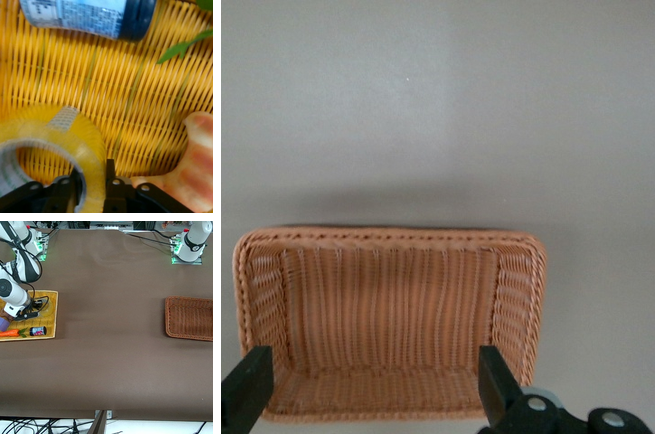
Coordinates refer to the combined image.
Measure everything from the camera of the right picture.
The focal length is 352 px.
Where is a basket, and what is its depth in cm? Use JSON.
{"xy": [387, 308], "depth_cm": 45.1}
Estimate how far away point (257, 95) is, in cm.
38.7
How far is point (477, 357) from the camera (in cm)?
47.7
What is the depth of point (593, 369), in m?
0.50
